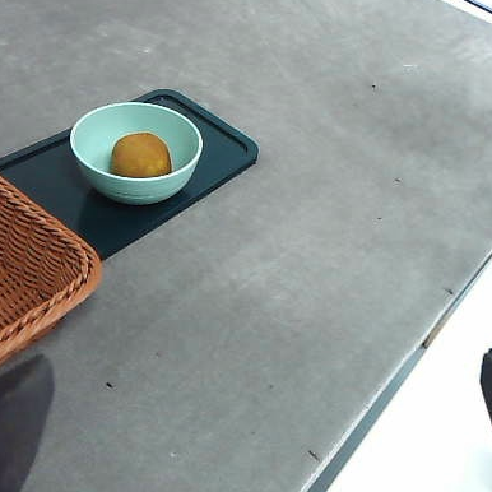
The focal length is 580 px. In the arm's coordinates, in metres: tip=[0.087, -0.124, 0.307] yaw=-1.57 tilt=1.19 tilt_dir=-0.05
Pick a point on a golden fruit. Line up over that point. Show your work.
Golden fruit: pixel (142, 154)
Where the gripper would land: below the picture
Gap right in the picture ~ -0.095 m
Gap up in the picture ~ 0.376 m
Picture right, in the arm's axes = (cos(yaw), sin(yaw)) = (cos(-1.57), sin(-1.57)) = (0.001, -1.000)
Picture up, in the arm's axes = (-sin(yaw), cos(yaw)) = (1.000, 0.001)
Move = gap right * picture right + gap up * picture up = -0.095 * (0.001, -1.000) + 0.376 * (1.000, 0.001) = (0.376, 0.095) m
Target = tip + move = (0.087, -0.124) + (0.376, 0.095) = (0.463, -0.029) m
Distance to move = sqrt(0.376**2 + 0.095**2) = 0.388 m
Lined up before moving (within 0.02 m)? 0.388 >= 0.02, so no
